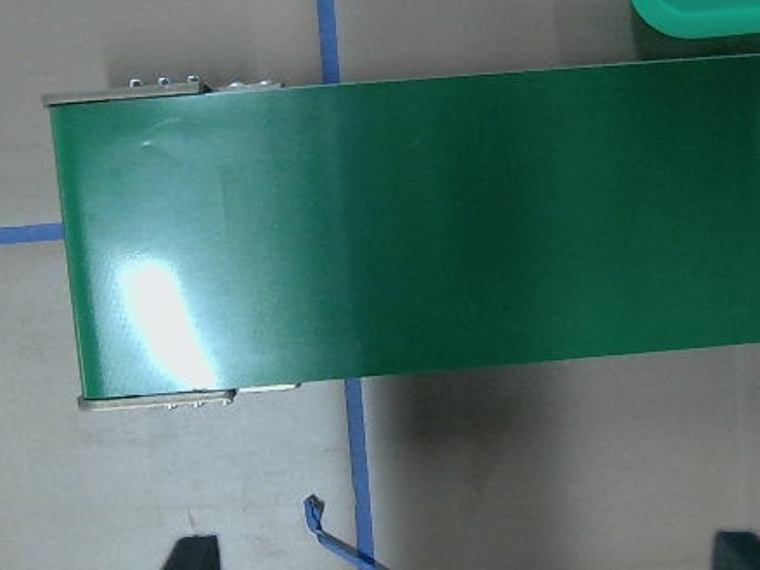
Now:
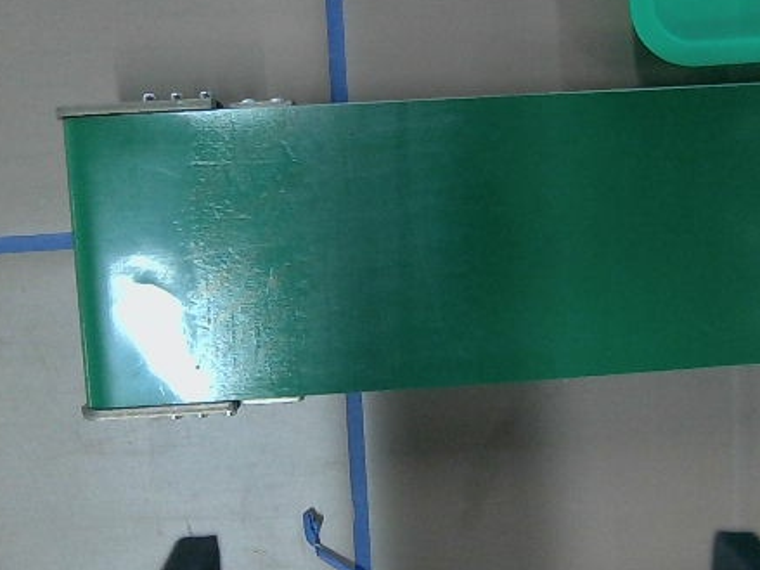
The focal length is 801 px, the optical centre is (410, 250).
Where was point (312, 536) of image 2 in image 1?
[314, 523]
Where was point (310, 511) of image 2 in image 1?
[311, 498]
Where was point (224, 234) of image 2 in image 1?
[216, 220]
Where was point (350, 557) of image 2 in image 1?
[352, 543]
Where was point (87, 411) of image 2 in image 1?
[83, 401]
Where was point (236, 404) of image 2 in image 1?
[232, 393]
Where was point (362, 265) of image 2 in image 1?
[357, 249]
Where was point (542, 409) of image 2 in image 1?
[544, 391]
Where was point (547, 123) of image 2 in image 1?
[543, 100]
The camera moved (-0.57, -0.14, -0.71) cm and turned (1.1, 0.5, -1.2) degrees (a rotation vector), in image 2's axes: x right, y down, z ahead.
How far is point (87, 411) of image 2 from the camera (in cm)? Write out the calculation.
In image 1: (83, 401)
Lens distortion: small
Corrected for the turn = (83, 401) rotated by (-1.1, -0.5, 1.2) degrees = (70, 411)
Disparity in x = 70 - 87 = -17 px
Pixels from centre = 70 - 410 = -340 px
Depth = (focal length * move right - pixels from centre * move ahead) / disparity = (801 * (-0.57) - (-340) * (-0.71)) / (-17) = (-456.57 - 241.4) / (-17) = -697.97 / (-17) = 41.1 cm
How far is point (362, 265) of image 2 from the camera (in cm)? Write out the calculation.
In image 1: (357, 249)
Lens distortion: small
Corrected for the turn = (357, 249) rotated by (-1.1, -0.5, 1.2) degrees = (350, 263)
Disparity in x = 350 - 362 = -12 px
Pixels from centre = 350 - 410 = -60 px
Depth = (focal length * move right - pixels from centre * move ahead) / disparity = (801 * (-0.57) - (-60) * (-0.71)) / (-12) = (-456.57 - 42.6) / (-12) = -499.17 / (-12) = 41.6 cm
